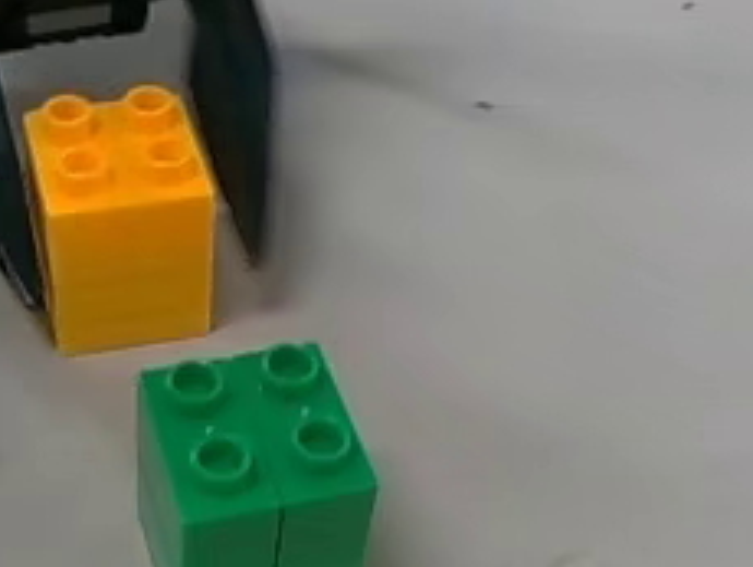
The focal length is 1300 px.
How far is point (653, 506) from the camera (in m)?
0.234
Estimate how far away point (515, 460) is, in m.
0.238
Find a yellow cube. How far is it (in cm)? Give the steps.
Position in the image: (122, 178)
Endpoints: (112, 103), (143, 343)
Span in the image = √((143 - 112)² + (343 - 103)²) = 242 px
True span ≈ 4.5 cm
Distance from the camera = focal length × true span / span in the image = 1300 × 4.5 / 242 = 24.2 cm
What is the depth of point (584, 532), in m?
0.229
